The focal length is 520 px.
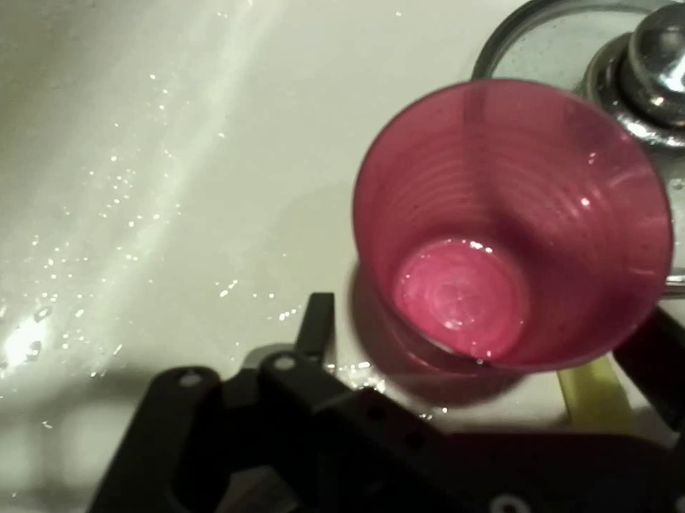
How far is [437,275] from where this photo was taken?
19.9cm

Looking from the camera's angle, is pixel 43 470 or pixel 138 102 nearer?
pixel 43 470

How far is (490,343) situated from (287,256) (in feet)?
0.277

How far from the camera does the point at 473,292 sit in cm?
19.6

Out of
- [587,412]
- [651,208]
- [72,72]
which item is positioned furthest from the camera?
[72,72]

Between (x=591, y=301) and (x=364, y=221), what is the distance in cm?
7.2

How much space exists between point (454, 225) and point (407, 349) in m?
0.050

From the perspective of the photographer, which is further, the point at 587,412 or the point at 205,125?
the point at 205,125

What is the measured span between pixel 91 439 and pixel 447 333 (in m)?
0.129

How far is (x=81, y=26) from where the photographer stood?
0.706 ft

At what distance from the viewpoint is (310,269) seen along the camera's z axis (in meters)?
0.206

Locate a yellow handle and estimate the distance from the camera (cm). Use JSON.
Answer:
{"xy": [596, 396], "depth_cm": 18.3}

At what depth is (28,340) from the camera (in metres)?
0.198

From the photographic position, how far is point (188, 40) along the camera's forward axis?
0.800 feet

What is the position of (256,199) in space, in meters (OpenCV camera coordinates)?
(-0.035, -0.024, 0.218)

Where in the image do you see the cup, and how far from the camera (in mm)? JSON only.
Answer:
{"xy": [461, 302], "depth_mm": 195}

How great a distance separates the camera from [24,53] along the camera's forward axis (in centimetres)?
19.9

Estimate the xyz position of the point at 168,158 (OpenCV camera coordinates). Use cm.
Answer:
(-7.3, -4.1, 22.5)

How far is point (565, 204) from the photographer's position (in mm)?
154
